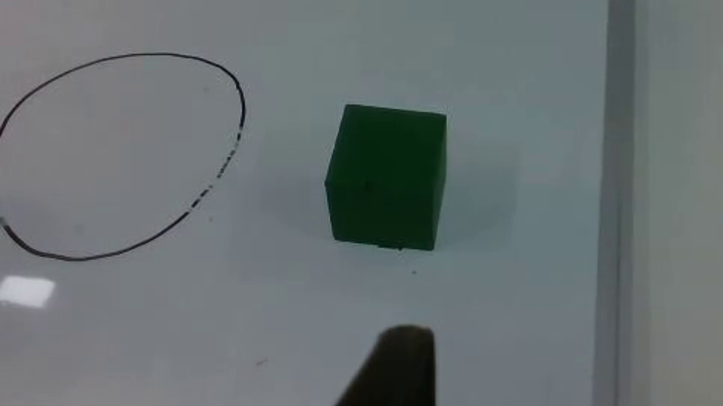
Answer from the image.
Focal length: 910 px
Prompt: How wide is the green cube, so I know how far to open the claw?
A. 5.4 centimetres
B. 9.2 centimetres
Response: A. 5.4 centimetres

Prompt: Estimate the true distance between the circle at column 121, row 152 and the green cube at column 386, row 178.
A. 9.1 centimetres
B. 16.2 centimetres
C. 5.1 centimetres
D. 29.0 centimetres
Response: B. 16.2 centimetres

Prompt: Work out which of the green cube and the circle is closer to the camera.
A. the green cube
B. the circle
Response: A. the green cube

